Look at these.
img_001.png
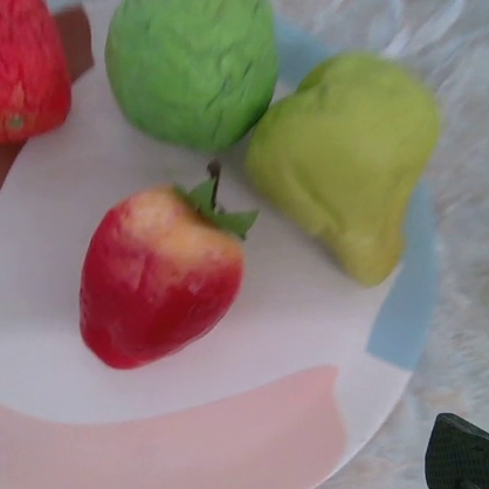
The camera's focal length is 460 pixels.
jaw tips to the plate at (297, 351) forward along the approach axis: 9.8 centimeters
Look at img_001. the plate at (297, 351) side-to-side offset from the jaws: right 4.1 centimeters
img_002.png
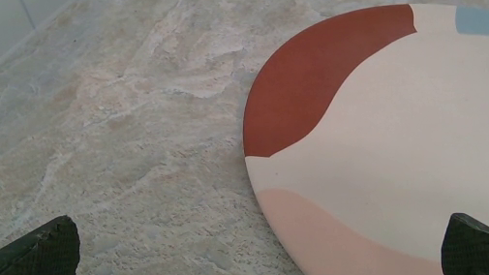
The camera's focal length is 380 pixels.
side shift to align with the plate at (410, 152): right 7.6 centimeters
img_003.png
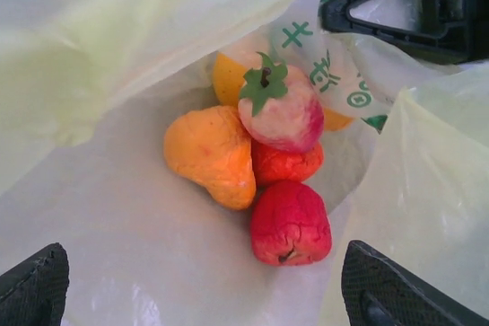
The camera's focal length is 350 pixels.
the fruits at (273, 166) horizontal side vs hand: right
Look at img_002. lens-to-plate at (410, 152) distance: 18.8 centimeters
